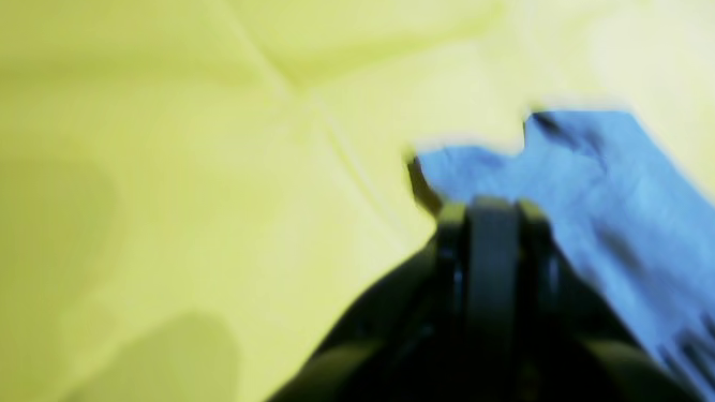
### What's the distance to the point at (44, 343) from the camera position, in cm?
21.8 cm

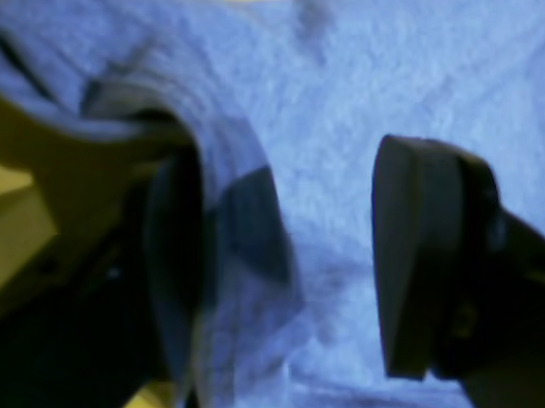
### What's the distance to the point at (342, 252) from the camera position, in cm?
18.2 cm

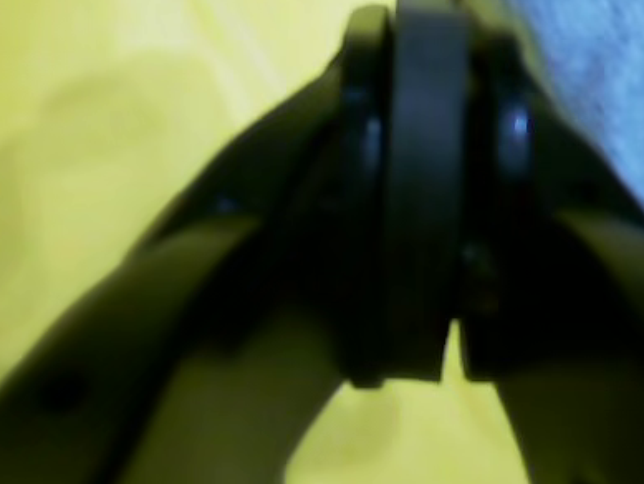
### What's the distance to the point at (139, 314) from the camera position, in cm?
7.4 cm

